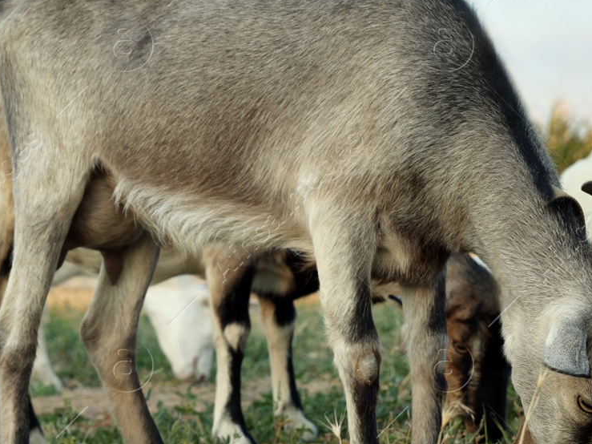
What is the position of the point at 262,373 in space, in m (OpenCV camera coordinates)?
(-0.27, 1.21, 8.94)

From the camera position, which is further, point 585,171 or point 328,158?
point 585,171

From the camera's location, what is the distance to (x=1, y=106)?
561 centimetres

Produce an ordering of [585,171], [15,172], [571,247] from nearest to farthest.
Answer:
[571,247] < [15,172] < [585,171]

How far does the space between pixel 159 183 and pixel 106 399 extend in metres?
3.52

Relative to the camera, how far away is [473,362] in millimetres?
5663

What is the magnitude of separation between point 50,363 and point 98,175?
16.2 ft

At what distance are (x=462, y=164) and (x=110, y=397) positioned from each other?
2.04 metres

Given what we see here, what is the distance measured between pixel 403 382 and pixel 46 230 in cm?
283

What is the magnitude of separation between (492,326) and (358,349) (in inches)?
64.2

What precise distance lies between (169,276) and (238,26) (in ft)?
12.0

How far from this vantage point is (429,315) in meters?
4.59

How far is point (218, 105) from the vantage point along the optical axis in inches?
181

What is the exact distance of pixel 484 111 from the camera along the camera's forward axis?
4305mm

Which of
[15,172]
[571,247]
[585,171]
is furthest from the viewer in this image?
[585,171]

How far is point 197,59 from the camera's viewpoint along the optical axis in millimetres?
4675

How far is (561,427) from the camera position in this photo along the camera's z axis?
3970 millimetres

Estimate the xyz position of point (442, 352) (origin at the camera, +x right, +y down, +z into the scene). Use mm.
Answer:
(597, 530, 4580)

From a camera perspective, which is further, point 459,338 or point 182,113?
point 459,338

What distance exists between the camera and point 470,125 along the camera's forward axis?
4282 millimetres

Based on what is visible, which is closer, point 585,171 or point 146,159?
point 146,159

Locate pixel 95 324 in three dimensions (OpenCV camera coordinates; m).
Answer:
(-0.95, 0.49, 5.32)

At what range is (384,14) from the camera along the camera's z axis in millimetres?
4464
